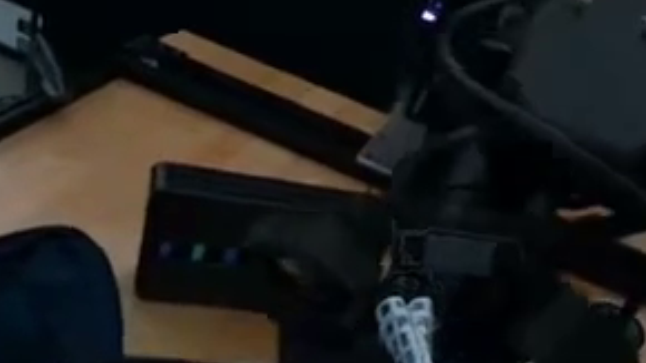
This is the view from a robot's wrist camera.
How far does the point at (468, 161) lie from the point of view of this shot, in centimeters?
About 31.8cm
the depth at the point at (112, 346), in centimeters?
About 41.7cm
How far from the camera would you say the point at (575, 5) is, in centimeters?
About 28.8cm
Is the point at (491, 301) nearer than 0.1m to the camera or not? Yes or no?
No
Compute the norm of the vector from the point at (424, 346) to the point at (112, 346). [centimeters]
About 35.5cm
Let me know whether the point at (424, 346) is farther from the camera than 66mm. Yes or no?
Yes
